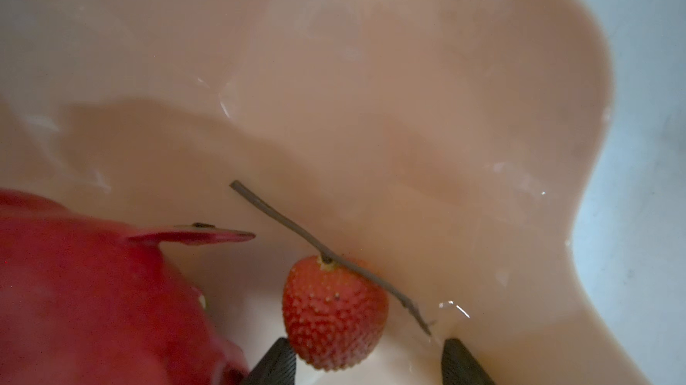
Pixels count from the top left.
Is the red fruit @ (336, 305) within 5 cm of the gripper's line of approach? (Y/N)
Y

